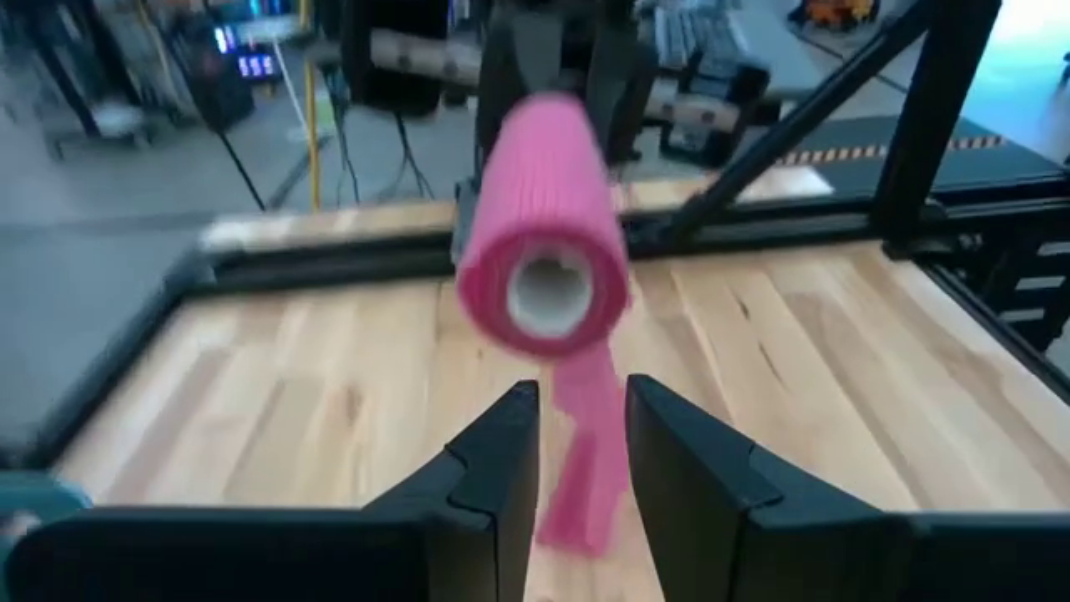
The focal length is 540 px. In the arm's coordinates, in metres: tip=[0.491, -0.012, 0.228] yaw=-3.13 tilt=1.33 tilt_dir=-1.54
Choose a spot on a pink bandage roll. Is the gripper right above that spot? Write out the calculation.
Pink bandage roll: at (544, 261)
Where the gripper would land: (589, 400)
Gap right in the image: about -0.007 m
Gap up in the image: about 0.011 m
Image right, in the arm's axes = (cos(yaw), sin(yaw)) = (cos(-3.13), sin(-3.13)) = (-1.000, -0.012)
Image up, in the arm's axes = (-sin(yaw), cos(yaw)) = (0.012, -1.000)
Move = gap right * image right + gap up * image up = -0.007 * (-1.000, -0.012) + 0.011 * (0.012, -1.000) = (0.007, -0.011) m
Target = tip + move = (0.491, -0.012) + (0.007, -0.011) = (0.498, -0.023) m
Length of the move = sqrt(0.007^2 + (-0.011)^2) = 0.013 m
Lined up (within 0.02 m)? 0.013 < 0.02, so yes
